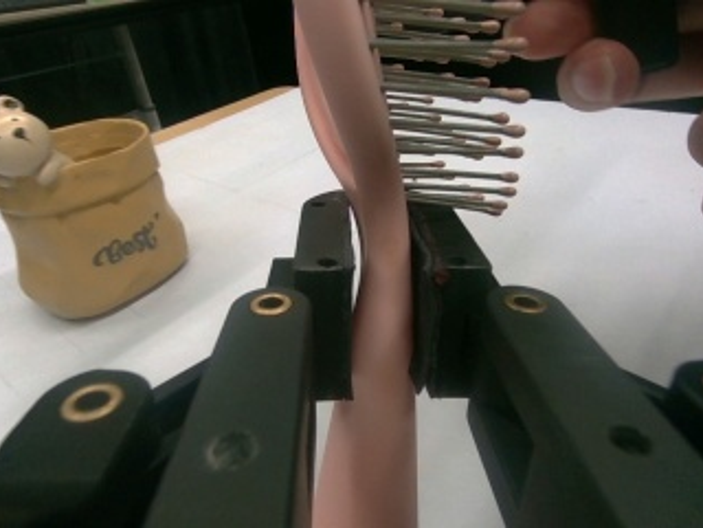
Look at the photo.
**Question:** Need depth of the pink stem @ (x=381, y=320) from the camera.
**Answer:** 91 mm

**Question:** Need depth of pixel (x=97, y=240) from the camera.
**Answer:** 221 mm

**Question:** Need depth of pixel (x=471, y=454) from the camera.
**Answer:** 163 mm

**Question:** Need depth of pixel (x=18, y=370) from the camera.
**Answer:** 214 mm

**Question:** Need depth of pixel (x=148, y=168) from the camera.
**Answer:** 233 mm

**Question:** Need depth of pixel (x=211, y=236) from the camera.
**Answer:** 300 mm

